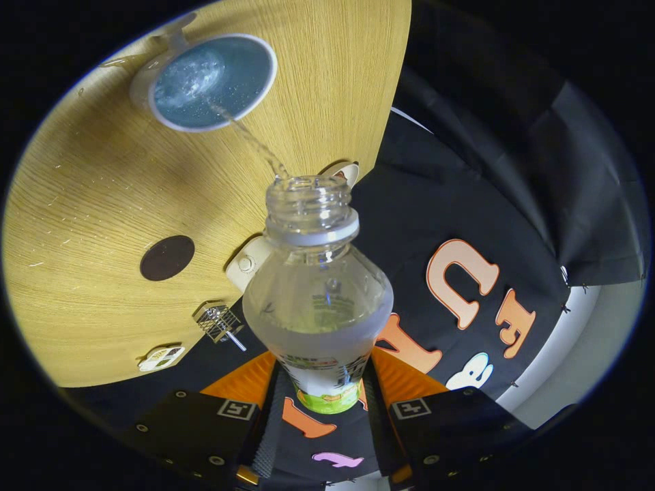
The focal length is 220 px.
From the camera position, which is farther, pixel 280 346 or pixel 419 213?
pixel 419 213

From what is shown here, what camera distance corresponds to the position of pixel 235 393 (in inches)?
3.01

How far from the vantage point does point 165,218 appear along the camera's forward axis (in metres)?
0.247

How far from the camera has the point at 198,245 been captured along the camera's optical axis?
0.359 meters

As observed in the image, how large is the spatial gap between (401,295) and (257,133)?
0.660 metres

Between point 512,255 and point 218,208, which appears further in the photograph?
point 512,255

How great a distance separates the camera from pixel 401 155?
34.46 inches

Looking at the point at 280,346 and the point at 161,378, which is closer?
the point at 280,346

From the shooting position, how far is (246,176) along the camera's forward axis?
341mm

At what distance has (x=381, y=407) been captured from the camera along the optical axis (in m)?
0.069

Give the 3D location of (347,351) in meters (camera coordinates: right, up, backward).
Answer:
(0.008, -0.047, -0.078)

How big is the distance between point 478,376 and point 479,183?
999mm

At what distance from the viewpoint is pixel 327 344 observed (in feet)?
0.242

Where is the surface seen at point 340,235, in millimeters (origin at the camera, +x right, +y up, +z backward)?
(4, 4, -74)

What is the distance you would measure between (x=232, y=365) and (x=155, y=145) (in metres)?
0.750

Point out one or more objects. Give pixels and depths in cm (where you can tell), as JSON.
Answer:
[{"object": "dark round coaster", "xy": [167, 258], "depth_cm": 30.9}, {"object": "bottle", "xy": [317, 286], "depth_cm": 7.7}, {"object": "table", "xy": [108, 225]}, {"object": "cup", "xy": [204, 82]}]

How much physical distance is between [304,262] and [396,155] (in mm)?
972

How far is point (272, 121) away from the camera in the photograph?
0.281 m
